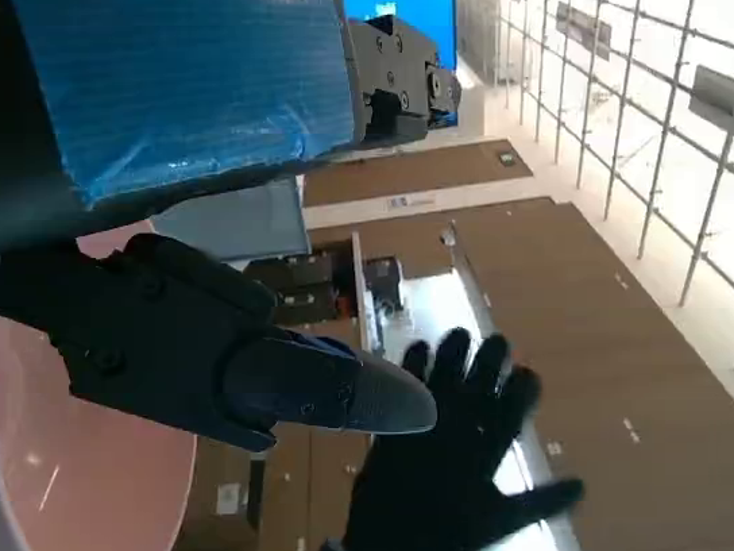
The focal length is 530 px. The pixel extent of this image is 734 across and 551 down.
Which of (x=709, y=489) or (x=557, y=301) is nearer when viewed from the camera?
(x=709, y=489)

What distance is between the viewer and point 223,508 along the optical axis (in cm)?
207.9

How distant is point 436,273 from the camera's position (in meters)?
3.552

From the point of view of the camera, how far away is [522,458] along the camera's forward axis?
2283mm

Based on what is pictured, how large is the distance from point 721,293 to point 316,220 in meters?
2.817

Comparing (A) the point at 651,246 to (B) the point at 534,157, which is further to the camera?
(B) the point at 534,157

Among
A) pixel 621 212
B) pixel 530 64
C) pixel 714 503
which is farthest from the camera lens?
pixel 530 64

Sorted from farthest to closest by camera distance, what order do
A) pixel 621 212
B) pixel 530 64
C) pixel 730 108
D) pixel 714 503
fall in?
1. pixel 530 64
2. pixel 621 212
3. pixel 730 108
4. pixel 714 503

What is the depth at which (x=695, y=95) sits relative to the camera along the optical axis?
3.194m

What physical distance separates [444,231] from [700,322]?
5.602ft

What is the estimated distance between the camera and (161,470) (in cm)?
31.4

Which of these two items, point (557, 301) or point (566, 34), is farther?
point (566, 34)

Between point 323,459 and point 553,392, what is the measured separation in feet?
3.683

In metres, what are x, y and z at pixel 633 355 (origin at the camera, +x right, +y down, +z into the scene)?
(1.316, 0.397, 2.601)

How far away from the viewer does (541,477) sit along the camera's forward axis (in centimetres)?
219.3

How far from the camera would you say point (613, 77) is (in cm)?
395.0

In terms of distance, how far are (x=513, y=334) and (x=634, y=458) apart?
33.68 inches

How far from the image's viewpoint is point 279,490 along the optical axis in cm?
234.2

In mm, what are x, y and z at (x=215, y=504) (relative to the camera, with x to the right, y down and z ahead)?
(-599, 903, 2094)

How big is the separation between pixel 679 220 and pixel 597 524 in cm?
231.5

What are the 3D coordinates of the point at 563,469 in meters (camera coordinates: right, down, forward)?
(0.806, 0.795, 2.170)

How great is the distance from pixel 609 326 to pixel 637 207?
4.987 feet

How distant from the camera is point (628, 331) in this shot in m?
2.739
